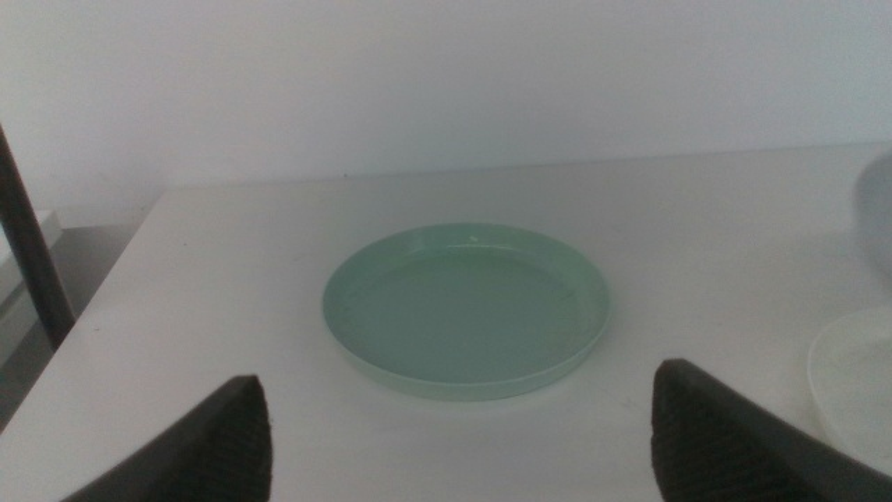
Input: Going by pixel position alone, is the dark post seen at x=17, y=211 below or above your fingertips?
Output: above
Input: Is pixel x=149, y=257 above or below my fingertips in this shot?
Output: above
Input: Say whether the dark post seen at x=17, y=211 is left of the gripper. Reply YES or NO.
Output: YES
